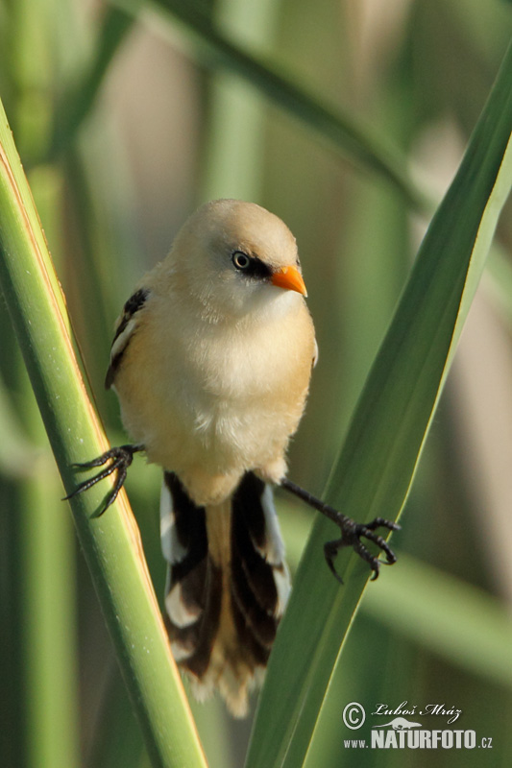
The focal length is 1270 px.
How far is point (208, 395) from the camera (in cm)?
29.9
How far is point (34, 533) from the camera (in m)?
0.272
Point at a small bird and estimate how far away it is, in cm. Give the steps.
Position in the image: (220, 434)
Opposite edges: (212, 204), (235, 714)
Span in pixels = √((235 − 212)² + (714 − 204)²) = 511 px
True span ≈ 12.5 cm
Depth = focal length × true span ÷ span in pixels = 1270 × 12.5 ÷ 511 = 31.1 cm
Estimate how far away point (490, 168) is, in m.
0.225
